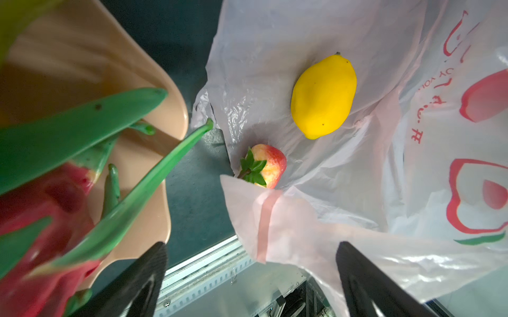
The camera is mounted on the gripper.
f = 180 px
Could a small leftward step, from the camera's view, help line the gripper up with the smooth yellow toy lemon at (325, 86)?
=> no
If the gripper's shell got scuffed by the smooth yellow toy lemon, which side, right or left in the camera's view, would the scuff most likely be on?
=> right
